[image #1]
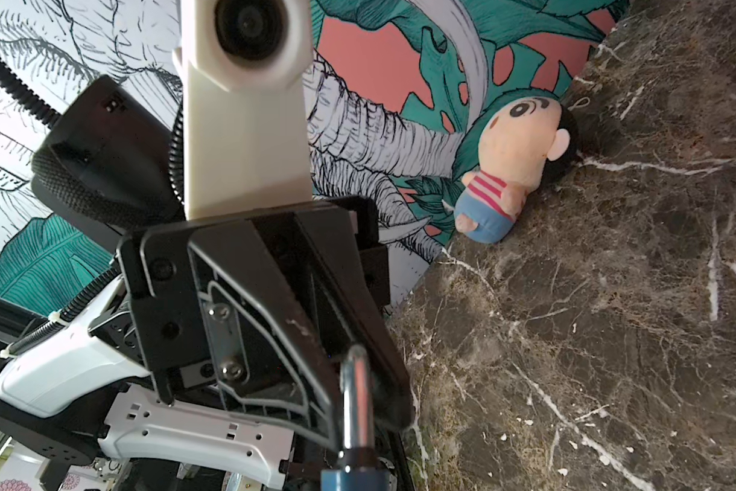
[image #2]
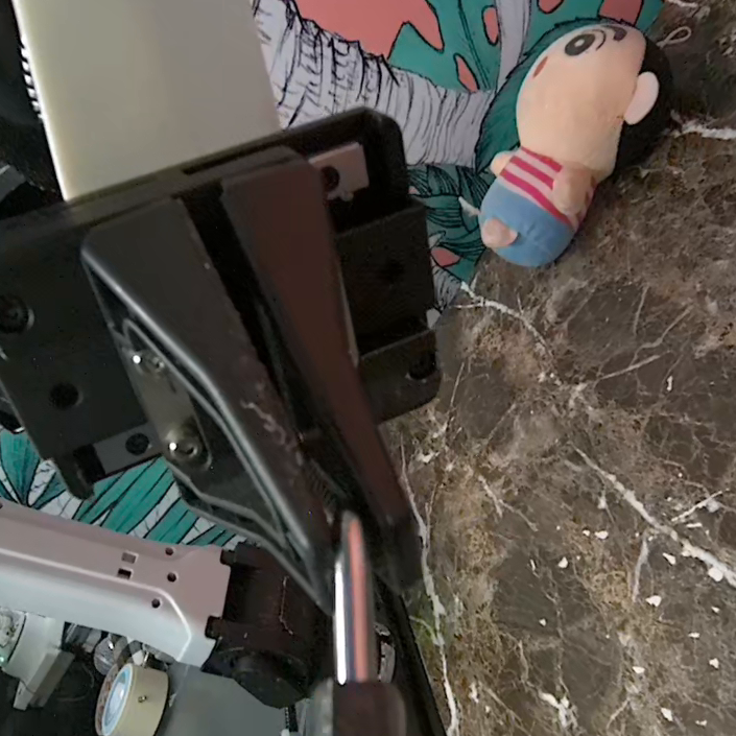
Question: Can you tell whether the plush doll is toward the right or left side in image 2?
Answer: Right

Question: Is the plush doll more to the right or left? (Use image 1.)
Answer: Right

